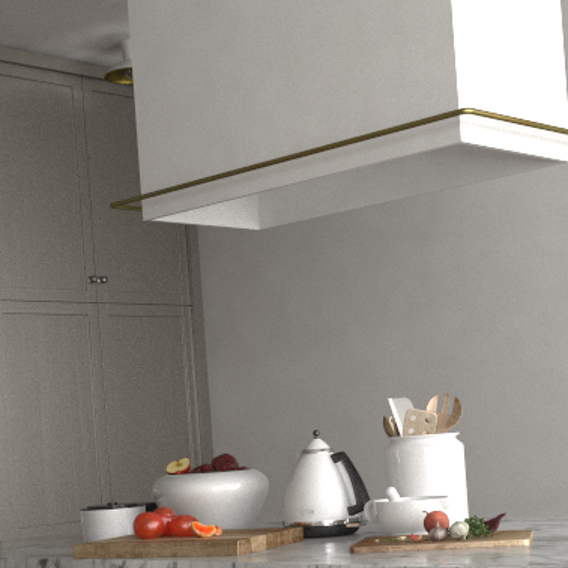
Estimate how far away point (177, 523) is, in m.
2.792
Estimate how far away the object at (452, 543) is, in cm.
255.3
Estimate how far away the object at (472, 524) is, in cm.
252.4
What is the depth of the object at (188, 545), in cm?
284.0
